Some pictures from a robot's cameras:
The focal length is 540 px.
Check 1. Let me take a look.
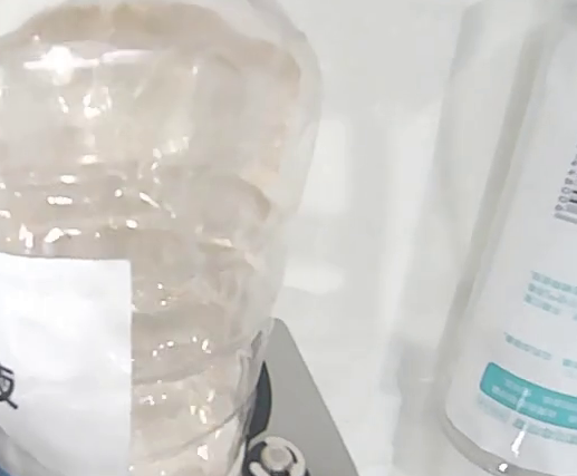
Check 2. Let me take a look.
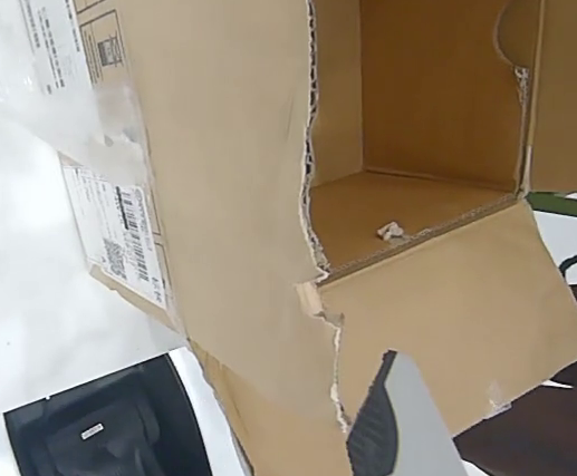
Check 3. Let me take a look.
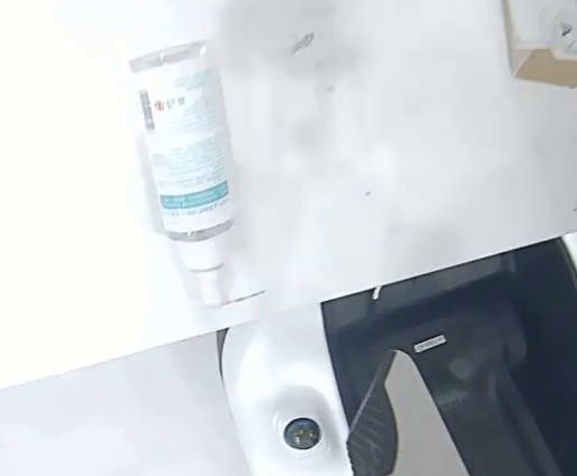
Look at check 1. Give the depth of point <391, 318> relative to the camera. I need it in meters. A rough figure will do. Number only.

0.15

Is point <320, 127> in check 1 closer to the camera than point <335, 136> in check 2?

yes

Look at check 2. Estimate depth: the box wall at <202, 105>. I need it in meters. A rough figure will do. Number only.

0.21

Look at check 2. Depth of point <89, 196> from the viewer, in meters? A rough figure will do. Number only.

0.35

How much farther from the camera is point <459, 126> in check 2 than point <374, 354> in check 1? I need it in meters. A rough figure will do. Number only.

0.34

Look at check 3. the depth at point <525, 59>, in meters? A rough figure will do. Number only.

0.31

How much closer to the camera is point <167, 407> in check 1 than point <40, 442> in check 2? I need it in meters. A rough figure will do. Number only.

0.68

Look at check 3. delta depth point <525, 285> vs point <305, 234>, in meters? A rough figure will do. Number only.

0.47

